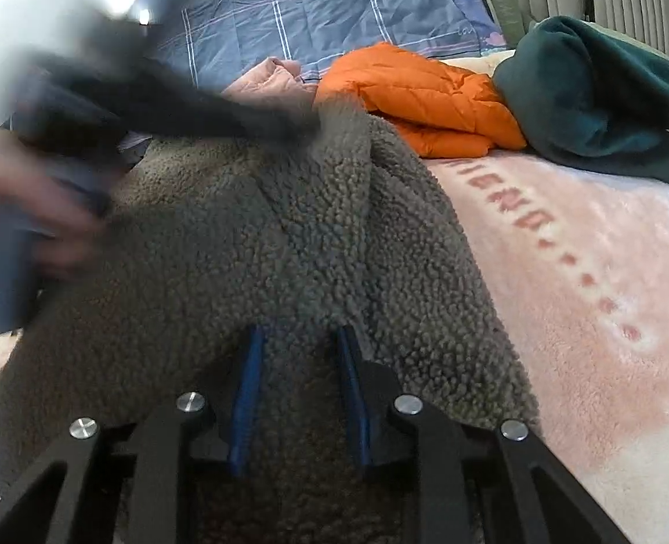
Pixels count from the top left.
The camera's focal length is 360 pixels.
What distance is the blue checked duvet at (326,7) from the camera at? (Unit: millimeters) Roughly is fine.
911 mm

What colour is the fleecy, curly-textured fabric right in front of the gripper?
The fleecy fabric is a dark greyish brown.

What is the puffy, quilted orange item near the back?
A puffer jacket

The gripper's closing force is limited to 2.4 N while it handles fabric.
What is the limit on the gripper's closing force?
2.4 N

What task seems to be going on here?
Grippers seem to be handling a piece of fleecy clothing or fabric, perhaps to fold or sort it.

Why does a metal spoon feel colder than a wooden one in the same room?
Metal conducts heat away from your hand faster than wood does.

